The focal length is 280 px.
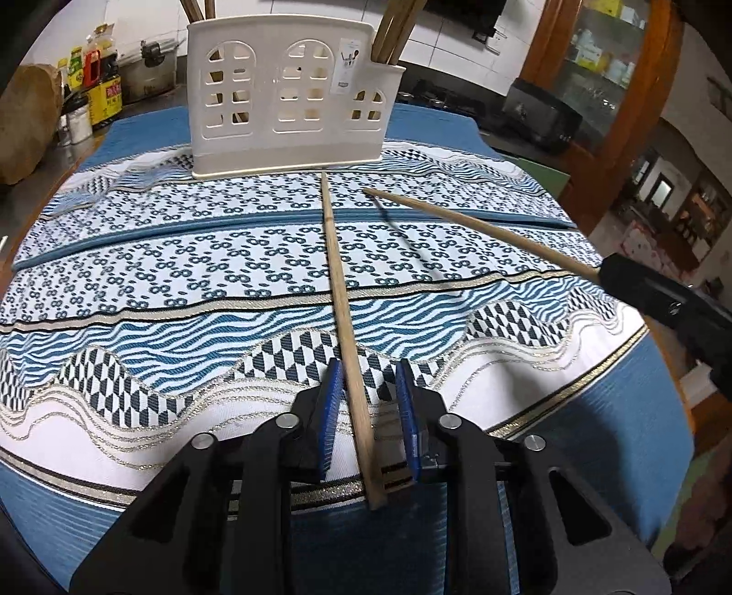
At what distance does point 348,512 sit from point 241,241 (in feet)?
0.532

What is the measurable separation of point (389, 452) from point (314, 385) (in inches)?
1.79

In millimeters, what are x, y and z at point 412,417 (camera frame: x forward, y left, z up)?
(84, -14, -39)

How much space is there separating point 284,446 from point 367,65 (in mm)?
262

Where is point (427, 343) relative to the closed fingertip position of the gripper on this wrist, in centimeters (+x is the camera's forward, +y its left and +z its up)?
(1.9, -3.2, 0.9)

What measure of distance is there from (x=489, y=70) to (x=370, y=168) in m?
1.263

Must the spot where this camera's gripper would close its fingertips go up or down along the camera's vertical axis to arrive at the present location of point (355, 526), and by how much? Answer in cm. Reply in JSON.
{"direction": "down", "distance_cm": 5.9}

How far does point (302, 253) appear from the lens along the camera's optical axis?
0.560ft

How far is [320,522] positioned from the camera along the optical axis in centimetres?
8.5

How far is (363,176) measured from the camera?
9.61 inches

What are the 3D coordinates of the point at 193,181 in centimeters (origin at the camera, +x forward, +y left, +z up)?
(19.8, 15.4, 10.1)

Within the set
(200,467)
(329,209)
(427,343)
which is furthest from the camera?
(329,209)

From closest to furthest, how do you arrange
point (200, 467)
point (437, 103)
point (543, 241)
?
1. point (200, 467)
2. point (543, 241)
3. point (437, 103)

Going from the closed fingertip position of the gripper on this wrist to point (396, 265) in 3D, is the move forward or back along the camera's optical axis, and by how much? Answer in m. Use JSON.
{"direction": "forward", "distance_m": 0.051}

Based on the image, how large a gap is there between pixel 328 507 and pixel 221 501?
2.09 inches

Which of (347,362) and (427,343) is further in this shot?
(427,343)

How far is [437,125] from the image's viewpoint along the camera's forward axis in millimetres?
409

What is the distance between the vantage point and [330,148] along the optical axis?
9.23 inches

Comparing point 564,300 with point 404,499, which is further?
point 564,300

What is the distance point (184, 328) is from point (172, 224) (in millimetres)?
88

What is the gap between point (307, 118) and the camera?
7.91 inches

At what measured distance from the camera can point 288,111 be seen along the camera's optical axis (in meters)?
0.189

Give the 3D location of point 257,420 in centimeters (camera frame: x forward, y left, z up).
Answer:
(10.5, 4.7, -5.3)

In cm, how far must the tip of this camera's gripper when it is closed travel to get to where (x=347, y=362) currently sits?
1.0

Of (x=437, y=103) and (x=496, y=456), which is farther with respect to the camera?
(x=437, y=103)

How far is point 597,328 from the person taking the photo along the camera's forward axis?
19.4cm

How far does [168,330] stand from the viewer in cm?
11.9
